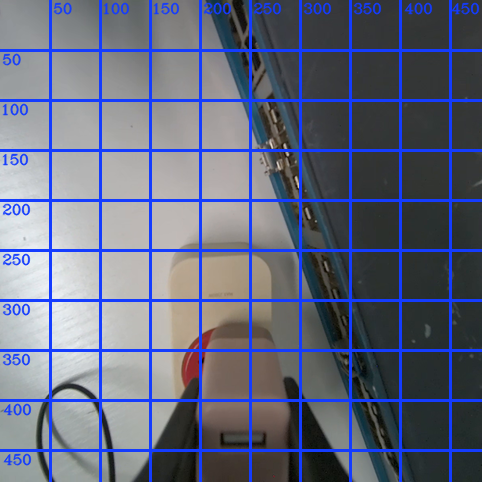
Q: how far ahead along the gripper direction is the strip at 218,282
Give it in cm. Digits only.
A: 3
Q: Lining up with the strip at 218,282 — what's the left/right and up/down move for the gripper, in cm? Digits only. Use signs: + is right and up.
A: (-1, +2)
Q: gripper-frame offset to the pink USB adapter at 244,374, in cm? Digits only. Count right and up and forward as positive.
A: (+0, +2, -1)
